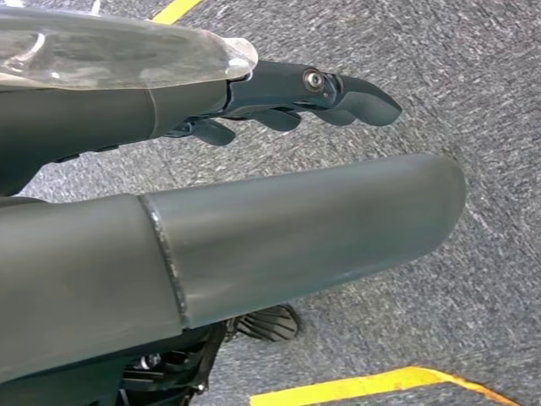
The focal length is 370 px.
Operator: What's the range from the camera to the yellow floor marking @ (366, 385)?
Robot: Approximately 925 millimeters.
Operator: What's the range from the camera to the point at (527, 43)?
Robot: Approximately 678 millimeters.
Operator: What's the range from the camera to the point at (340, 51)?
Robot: Approximately 796 millimeters.
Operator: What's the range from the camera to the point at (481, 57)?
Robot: Approximately 709 millimeters.
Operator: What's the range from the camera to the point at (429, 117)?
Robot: Approximately 764 millimeters.
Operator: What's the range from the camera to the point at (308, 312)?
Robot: Approximately 941 millimeters.
